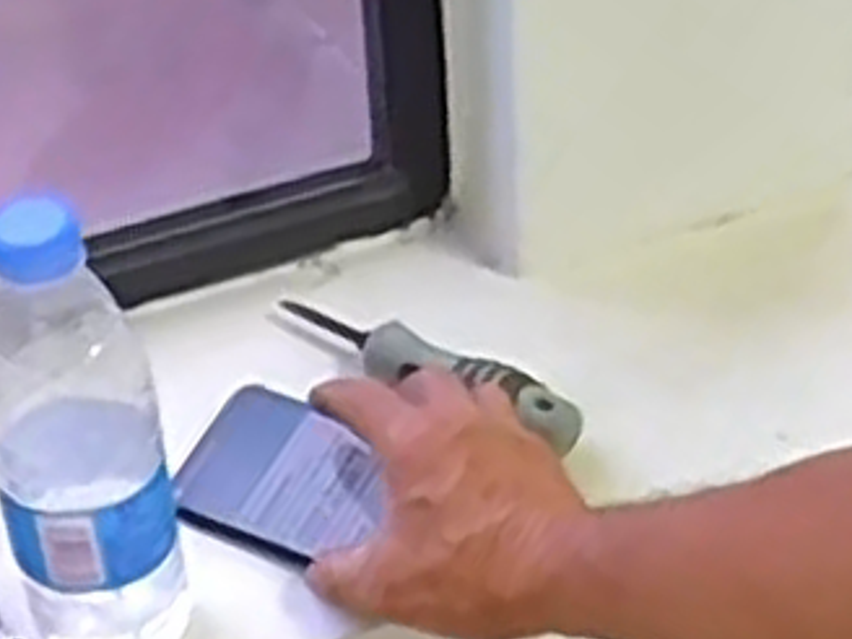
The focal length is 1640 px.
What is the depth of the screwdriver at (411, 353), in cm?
77.4
